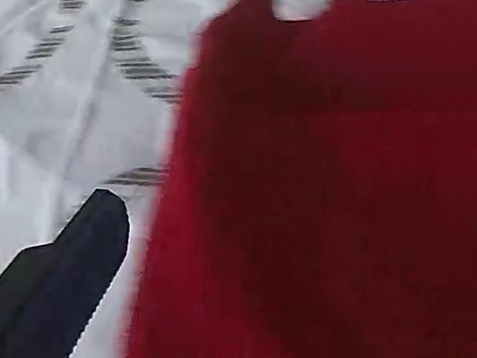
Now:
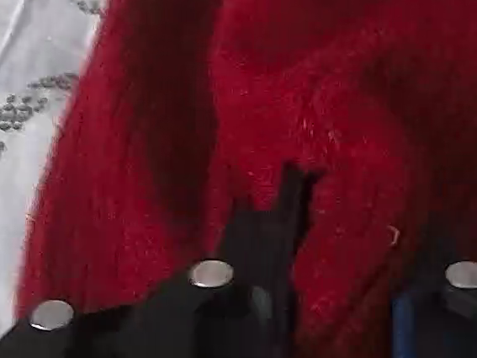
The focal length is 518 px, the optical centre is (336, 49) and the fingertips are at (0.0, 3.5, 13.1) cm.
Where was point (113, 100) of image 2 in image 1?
[202, 204]
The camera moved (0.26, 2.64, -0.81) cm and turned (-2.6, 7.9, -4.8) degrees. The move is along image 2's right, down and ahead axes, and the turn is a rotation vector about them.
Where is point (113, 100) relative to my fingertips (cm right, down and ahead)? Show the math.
Match in image 1: (202, 204)
Lens distortion: too large to triangulate
Estimated depth ≈ 15.5 cm
Right of the camera ≈ -7.1 cm
Down from the camera ≈ 1.6 cm
From the fingertips = (right, down, depth) − fingertips = (-7.1, 1.6, 15.5) − (0.0, 3.5, 13.1) = (-7.1, -1.9, 2.4) cm
Between the fingers? no
